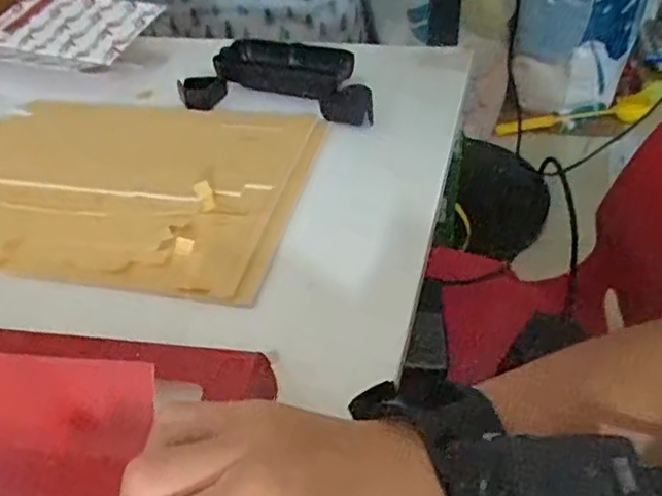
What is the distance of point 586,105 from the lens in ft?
5.113

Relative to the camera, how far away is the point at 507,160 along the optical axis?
124.9 cm

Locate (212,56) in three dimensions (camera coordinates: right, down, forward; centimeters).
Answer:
(-9.8, -15.8, 52.5)

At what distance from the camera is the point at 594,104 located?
5.043 feet

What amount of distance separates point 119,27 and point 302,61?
0.169 meters

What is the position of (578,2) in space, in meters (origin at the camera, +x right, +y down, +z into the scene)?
(0.518, -0.517, 1.388)

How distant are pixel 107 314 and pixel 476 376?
16.77 inches

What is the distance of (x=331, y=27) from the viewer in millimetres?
1419

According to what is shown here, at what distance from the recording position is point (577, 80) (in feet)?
4.987

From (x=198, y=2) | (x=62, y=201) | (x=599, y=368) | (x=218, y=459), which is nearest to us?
(x=218, y=459)

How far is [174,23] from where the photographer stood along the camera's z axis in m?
1.364

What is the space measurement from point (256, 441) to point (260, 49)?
401mm

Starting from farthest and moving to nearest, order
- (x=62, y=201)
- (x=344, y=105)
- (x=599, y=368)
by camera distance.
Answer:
(x=344, y=105)
(x=62, y=201)
(x=599, y=368)

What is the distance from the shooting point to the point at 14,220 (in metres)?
0.400

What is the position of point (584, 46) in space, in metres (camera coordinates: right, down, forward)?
(0.559, -0.446, 1.464)

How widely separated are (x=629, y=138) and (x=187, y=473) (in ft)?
4.681

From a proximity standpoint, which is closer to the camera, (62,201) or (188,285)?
(188,285)

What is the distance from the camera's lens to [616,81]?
5.082 ft

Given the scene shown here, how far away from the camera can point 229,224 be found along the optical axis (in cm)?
38.2

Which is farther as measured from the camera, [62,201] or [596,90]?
[596,90]

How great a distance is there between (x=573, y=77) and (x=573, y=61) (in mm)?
46

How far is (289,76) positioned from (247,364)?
0.298 meters

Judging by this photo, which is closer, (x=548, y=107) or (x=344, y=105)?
(x=344, y=105)
